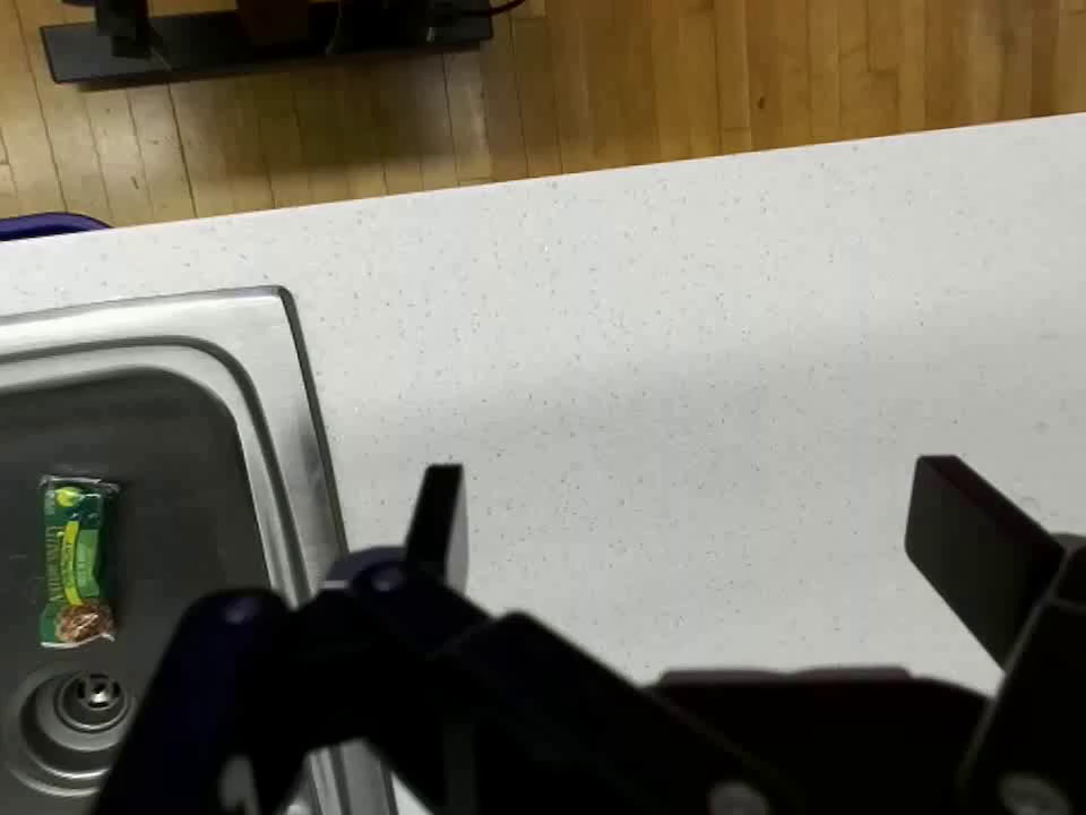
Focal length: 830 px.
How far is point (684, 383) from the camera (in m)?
0.561
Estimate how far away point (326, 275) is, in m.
0.490
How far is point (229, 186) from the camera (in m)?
1.254
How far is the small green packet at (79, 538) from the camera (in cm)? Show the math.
True span ≈ 12.9 cm
Edges: (78, 647), (81, 477)
Span in pixels = √((81 - 78)² + (647 - 477)²) = 170 px
Distance from the camera = focal length × true span / span in pixels = 830 × 12.9 / 170 = 63.0 cm
